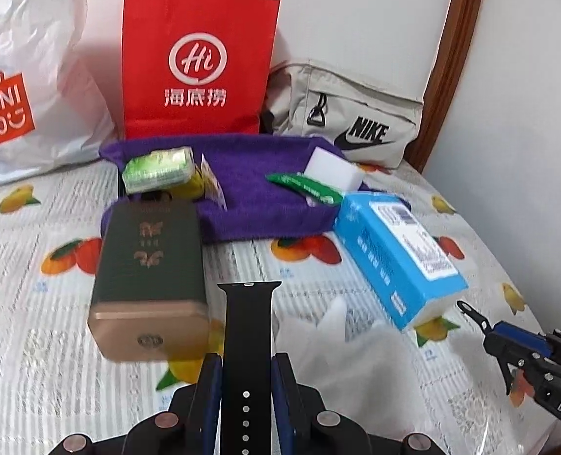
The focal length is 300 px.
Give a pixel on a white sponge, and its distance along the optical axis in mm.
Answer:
(334, 169), 420 mm

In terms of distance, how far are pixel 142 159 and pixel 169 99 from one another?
173 mm

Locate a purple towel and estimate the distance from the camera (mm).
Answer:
(250, 181), 424 mm

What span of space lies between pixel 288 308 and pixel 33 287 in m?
0.249

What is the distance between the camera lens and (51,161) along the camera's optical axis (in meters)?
0.335

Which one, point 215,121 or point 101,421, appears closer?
point 101,421

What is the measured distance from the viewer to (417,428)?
0.196 m

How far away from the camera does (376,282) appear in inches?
12.16

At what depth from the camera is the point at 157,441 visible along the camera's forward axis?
2.23 inches

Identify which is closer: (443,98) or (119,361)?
(119,361)

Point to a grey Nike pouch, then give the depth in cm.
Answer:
(348, 117), 52.4 cm

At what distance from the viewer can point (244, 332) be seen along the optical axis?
126mm

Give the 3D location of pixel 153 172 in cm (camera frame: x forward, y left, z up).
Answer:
(29.0, 12.8, 6.1)

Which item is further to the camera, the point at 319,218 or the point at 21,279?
the point at 319,218

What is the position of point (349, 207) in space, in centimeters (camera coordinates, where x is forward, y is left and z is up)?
(33.8, -7.9, 2.4)

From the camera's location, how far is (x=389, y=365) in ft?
0.785

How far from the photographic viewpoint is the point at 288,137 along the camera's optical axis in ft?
1.667

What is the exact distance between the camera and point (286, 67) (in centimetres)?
49.0

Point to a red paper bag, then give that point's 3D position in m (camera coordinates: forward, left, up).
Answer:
(196, 54), at (0.389, 0.114, 0.269)

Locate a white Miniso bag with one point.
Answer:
[15, 88]

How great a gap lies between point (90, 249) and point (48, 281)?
58 millimetres

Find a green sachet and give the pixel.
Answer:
[302,186]

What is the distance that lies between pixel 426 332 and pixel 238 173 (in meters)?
0.326
